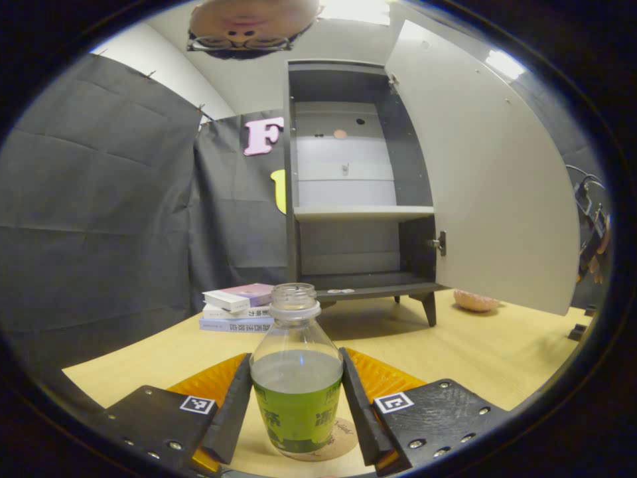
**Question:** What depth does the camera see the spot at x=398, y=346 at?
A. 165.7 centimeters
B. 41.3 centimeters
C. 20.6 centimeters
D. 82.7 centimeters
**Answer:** B. 41.3 centimeters

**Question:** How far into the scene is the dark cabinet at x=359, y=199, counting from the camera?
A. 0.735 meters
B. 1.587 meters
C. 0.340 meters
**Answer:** A. 0.735 meters

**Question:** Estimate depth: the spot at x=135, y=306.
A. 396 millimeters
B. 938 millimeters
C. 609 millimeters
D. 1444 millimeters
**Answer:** C. 609 millimeters

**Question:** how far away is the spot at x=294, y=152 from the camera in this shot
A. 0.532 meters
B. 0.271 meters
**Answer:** A. 0.532 meters

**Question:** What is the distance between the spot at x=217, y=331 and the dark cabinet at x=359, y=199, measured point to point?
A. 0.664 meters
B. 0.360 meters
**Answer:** A. 0.664 meters

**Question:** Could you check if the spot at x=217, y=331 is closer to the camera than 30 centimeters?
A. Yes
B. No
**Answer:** B. No

